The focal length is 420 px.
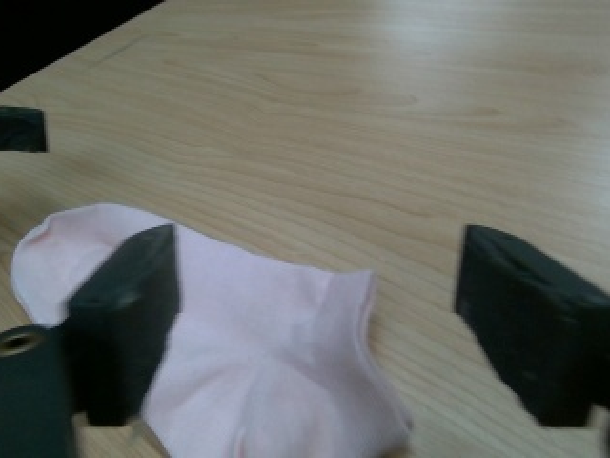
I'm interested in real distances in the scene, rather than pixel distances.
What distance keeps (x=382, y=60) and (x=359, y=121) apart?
0.269 feet

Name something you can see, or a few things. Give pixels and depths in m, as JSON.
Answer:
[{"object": "sock", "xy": [264, 344], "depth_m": 0.159}]

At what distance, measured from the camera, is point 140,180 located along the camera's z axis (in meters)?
0.27

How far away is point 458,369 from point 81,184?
0.837 feet

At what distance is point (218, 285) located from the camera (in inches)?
7.07

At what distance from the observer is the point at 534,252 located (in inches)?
3.29

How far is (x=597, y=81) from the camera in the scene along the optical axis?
0.25 meters

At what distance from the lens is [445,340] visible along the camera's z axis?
0.16 meters

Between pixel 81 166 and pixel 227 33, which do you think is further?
pixel 227 33

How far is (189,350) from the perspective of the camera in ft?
0.53

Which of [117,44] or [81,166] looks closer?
[81,166]

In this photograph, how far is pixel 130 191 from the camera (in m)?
0.26

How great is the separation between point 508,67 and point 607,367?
25.6 centimetres

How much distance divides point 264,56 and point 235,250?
234mm

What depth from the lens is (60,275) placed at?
200 millimetres

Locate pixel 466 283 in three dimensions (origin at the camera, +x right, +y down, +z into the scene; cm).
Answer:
(3.6, 1.2, 9.3)

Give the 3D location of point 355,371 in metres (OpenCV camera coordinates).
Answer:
(0.017, 0.047, 0.138)

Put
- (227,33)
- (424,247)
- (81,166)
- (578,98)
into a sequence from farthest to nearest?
(227,33), (81,166), (578,98), (424,247)
